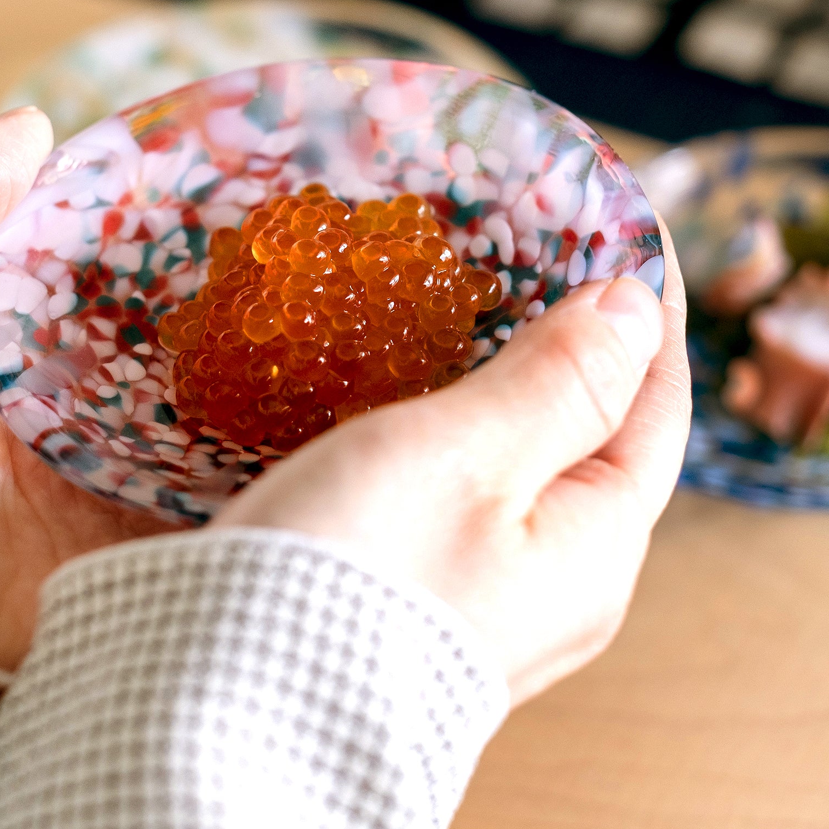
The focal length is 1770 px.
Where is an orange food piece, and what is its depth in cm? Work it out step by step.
Position in the image: (323, 317)
Endpoints: (176, 372), (485, 270)
Apparent span = sqrt((485 - 176)^2 + (372 - 270)^2) = 325 px
True span: about 6.0 cm
Depth = focal length * true span / apparent span = 1770 * 6.0 / 325 = 32.7 cm
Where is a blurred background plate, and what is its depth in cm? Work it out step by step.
Position in the image: (234, 46)
Endpoints: (5, 100), (498, 55)
Apparent span = sqrt((498 - 5)^2 + (100 - 55)^2) = 495 px
True span: about 14.7 cm
Depth = focal length * true span / apparent span = 1770 * 14.7 / 495 = 52.6 cm
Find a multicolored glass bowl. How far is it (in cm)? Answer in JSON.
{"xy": [223, 172], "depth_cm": 35.9}
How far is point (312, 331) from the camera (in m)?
0.322
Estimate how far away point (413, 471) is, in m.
0.277
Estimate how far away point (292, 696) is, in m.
0.265
